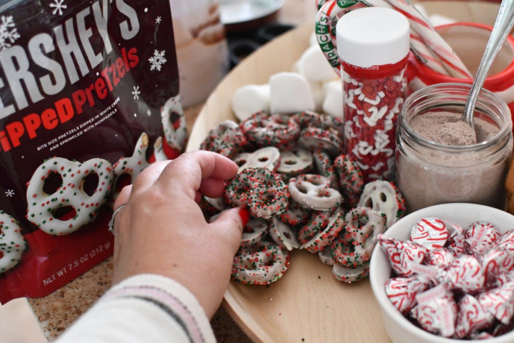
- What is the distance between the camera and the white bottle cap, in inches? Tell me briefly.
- From the viewpoint of this photo, the white bottle cap is 19.2 inches away.
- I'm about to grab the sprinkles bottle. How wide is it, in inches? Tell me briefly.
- The breadth of the sprinkles bottle is about 1.5 inches.
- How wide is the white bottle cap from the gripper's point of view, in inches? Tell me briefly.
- To grasp the white bottle cap, the gripper must open about 1.7 inches.
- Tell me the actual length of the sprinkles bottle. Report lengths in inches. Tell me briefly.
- Along its longest axis, the sprinkles bottle measures 4.2 inches.
